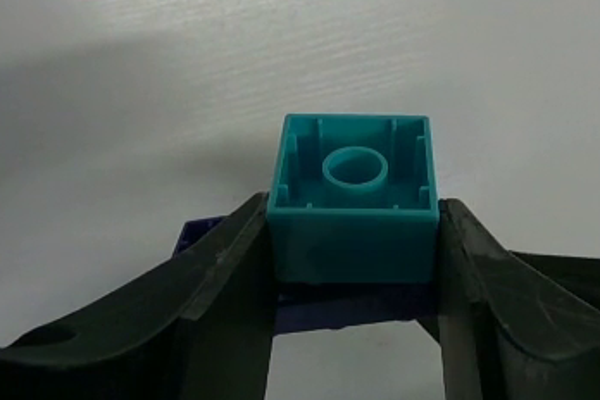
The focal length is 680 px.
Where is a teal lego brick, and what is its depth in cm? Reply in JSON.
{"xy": [352, 211], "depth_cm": 12.4}
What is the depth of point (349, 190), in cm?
13.0
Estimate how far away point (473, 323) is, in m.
0.080
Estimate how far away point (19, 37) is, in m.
0.228
